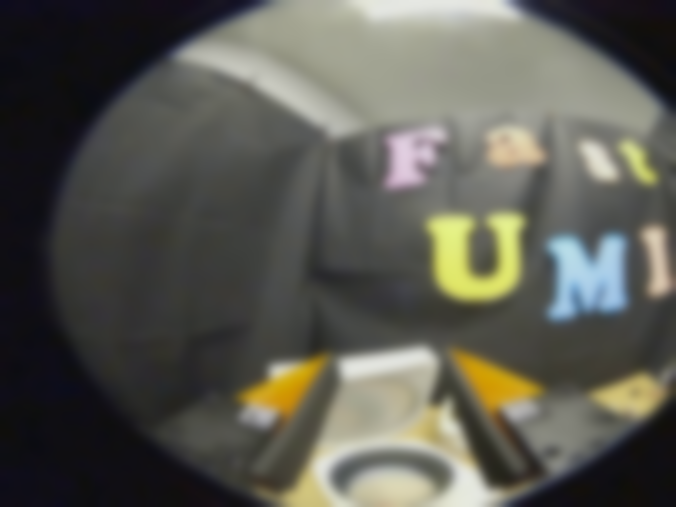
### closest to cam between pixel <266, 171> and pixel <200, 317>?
pixel <200, 317>

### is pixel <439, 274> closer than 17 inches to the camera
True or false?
false

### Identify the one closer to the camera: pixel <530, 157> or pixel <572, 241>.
pixel <572, 241>

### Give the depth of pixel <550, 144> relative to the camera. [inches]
19.2

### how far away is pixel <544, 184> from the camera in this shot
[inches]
20.6

